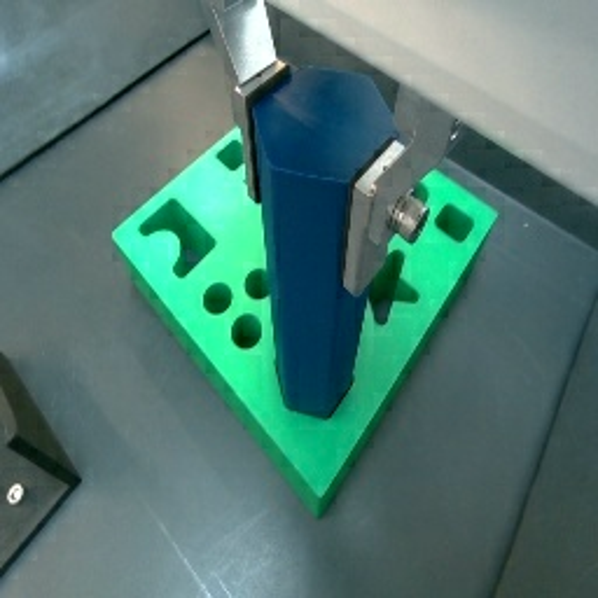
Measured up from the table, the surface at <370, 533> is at 0.0 inches.
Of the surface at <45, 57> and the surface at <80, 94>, the surface at <45, 57> is higher.
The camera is 10.4 inches above the table.
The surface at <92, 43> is 1.6 inches above the table.
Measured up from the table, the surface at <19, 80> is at 1.7 inches.
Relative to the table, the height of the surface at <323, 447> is 1.9 inches.
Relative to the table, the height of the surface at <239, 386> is 1.9 inches.
